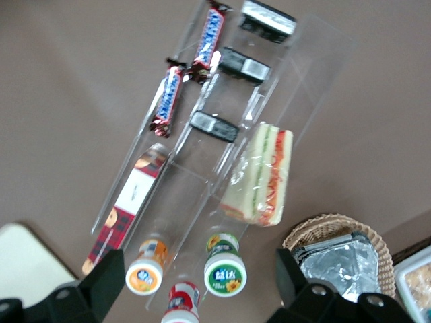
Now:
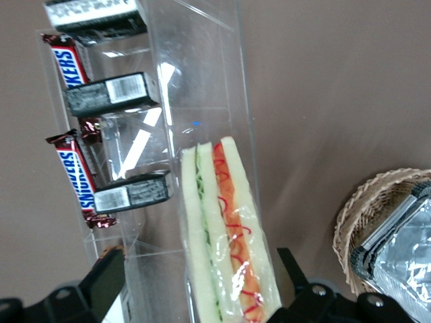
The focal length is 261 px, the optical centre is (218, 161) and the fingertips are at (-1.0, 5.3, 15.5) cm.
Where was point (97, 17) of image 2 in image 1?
[271, 25]
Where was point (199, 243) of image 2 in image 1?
[255, 170]
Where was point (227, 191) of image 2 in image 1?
[279, 156]
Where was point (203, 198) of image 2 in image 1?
[265, 151]
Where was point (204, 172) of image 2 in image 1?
[270, 140]
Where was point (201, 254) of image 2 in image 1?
[254, 175]
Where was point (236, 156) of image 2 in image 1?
[290, 143]
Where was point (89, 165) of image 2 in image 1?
[179, 91]
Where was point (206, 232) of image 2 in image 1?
[260, 168]
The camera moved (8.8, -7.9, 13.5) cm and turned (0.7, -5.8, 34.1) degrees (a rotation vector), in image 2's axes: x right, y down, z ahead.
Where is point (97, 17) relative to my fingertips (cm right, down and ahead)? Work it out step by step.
Same point in image 1: (271, 25)
Lens distortion: small
Without the rotation = (271, 25) rotated by (-0.7, 5.8, -34.1) degrees = (211, 14)
Shift in x = 211 - 97 = 114 px
Pixels from centre = 211 - 218 = -7 px
Depth = (focal length * move right - pixels from centre * move ahead) / shift = (261 * 8.8 - (-7) * 13.5) / 114 = (2296.8 - (-94.5)) / 114 = 2391.3 / 114 = 21.0 cm
Right of the camera ≈ -9.8 cm
Down from the camera ≈ -11.9 cm
Offset = (right, down, depth) - fingertips = (-9.8, -11.9, 21.0) - (-1.0, 5.3, 15.5) = (-8.8, -17.2, 5.5) cm
Between the fingers? no
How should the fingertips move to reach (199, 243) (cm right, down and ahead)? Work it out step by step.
Same point in image 1: (255, 170)
Lens distortion: small
Without the rotation = (255, 170) rotated by (-0.7, 5.8, -34.1) degrees = (280, 143)
Shift in y = 143 - 243 = -100 px
Pixels from centre = 143 - 161 = -18 px
Depth = (focal length * move down - pixels from centre * move ahead) / shift = (261 * (-7.9) - (-18) * 13.5) / (-100) = (-2061.9 - (-243)) / (-100) = -1818.9 / (-100) = 18.2 cm
Right of the camera = (x - centre x) * depth / focal length = (199 - 218) * 18.2 / 261 = -1.3 cm
Down from the camera = (y - centre y) * depth / focal length = (243 - 161) * 18.2 / 261 = 5.7 cm
Offset = (right, down, depth) - fingertips = (-1.3, 5.7, 18.2) - (-1.0, 5.3, 15.5) = (-0.3, 0.4, 2.7) cm
Between the fingers? no
